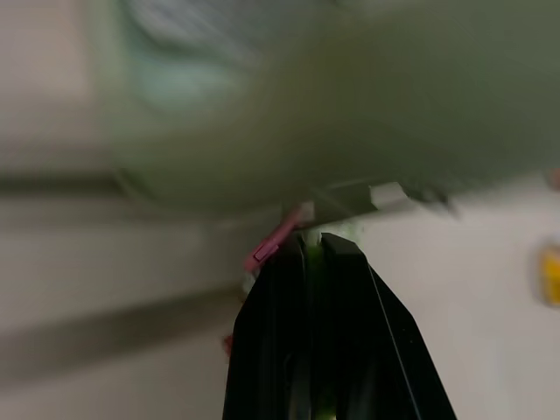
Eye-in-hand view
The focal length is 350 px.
Operator: I want to know how far the point at (395, 312) is from the camera. (Unit: inches)
Robot: Somewhere near 2.6 in.
Operator: distance camera the point at (322, 262)
(Unit: inches)
Robot: I'd say 3.2 in.
Operator: dist the point at (322, 262) to the point at (405, 315)? (Unit: inches)
Robot: Around 0.9 in.
Operator: What depth would a depth sensor at the camera report for the point at (318, 306)? (Unit: inches)
Robot: Close to 2.8 in.
Operator: Estimate the real-world distance between the point at (318, 306) and the point at (395, 312). (Unit: inches)
Robot: 0.6 in
Operator: Could you estimate how far the point at (394, 333) is from the camera? (Unit: inches)
Robot: Depth: 2.4 in.
Operator: Find the depth of the point at (322, 246). (Unit: inches)
Robot: The depth is 3.4 in.
Operator: Give me the direct distance from the point at (322, 246) to the point at (333, 274). (Unit: inches)
Robot: Best guess: 0.5 in.
